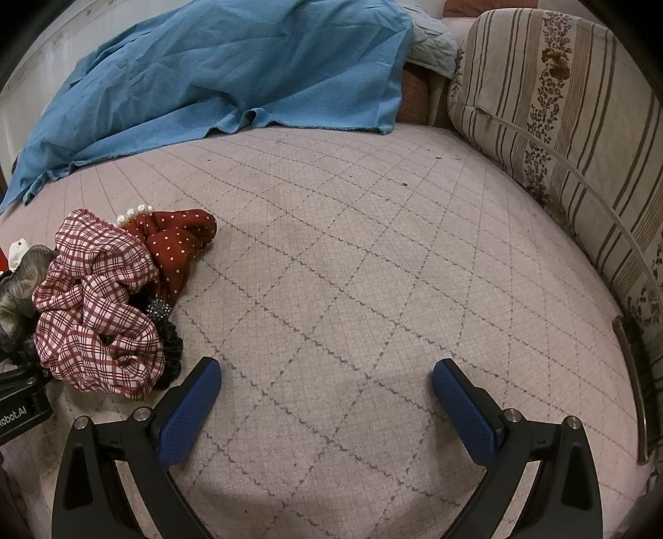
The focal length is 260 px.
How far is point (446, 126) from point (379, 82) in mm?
232

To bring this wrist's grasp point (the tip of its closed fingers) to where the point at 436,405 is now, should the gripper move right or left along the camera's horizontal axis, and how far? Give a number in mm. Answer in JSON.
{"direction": "right", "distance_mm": 48}

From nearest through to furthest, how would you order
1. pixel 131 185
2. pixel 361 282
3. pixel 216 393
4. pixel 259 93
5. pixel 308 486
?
pixel 308 486 → pixel 216 393 → pixel 361 282 → pixel 131 185 → pixel 259 93

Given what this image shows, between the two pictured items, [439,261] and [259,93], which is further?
[259,93]

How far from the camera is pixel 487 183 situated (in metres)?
0.260

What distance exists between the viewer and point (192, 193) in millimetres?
200

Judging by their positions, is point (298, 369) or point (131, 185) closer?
point (298, 369)

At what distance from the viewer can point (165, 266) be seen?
11.5 cm

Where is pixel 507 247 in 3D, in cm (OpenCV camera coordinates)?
(15.6, -3.4, 17.8)

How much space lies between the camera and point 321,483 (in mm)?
77

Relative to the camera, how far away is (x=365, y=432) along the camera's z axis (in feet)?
0.301

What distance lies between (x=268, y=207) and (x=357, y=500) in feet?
0.627

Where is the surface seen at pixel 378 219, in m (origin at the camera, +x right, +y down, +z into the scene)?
(0.038, -0.049, 0.182)

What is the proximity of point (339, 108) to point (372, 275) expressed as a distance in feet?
1.129

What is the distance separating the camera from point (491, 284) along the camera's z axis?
148 millimetres

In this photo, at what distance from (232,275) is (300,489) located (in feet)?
0.384

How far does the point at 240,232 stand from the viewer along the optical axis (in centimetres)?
16.6

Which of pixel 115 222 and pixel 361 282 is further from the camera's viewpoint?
pixel 115 222

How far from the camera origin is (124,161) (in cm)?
26.5

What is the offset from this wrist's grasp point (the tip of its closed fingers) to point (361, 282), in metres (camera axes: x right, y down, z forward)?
(0.018, -0.038, 0.014)

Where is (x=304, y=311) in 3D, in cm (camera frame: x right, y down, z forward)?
(-1.2, 1.3, 12.9)

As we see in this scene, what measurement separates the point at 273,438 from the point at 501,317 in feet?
0.470

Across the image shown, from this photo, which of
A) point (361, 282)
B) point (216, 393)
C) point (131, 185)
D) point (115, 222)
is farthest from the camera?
point (131, 185)

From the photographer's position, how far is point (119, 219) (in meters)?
0.121

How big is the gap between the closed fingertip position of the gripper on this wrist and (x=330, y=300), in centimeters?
3.0

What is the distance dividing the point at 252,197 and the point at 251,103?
285mm

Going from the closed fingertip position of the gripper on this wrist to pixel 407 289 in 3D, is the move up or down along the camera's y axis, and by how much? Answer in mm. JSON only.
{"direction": "up", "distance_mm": 35}
